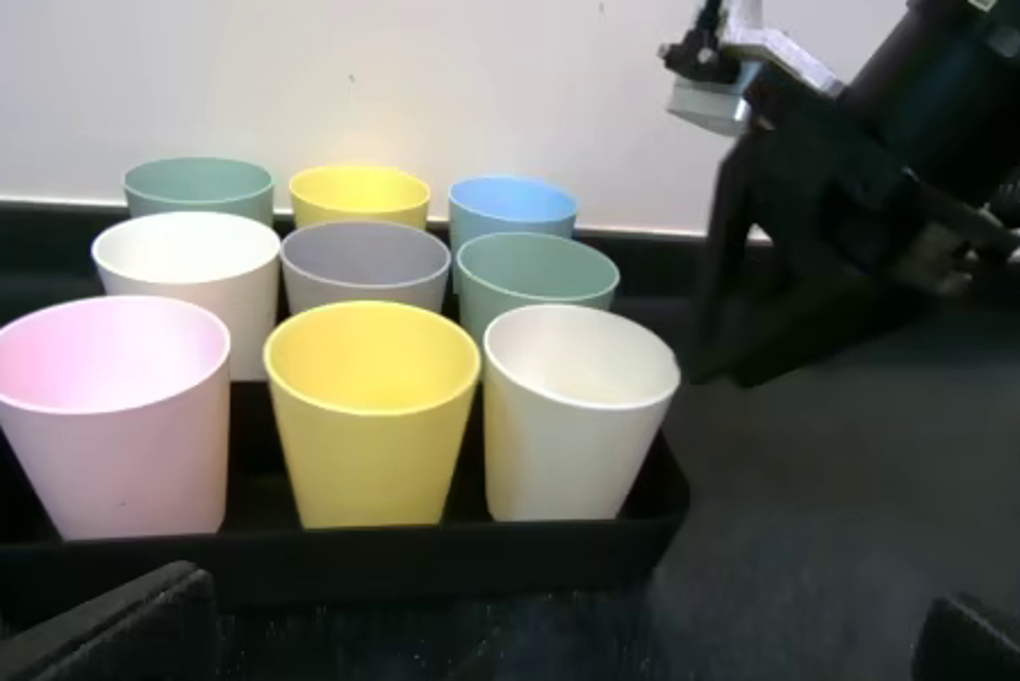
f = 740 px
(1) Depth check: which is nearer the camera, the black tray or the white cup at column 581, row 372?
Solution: The black tray
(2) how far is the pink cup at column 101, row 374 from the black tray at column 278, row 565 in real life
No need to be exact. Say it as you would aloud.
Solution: Four inches
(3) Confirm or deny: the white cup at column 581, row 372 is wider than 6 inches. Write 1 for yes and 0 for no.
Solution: 0
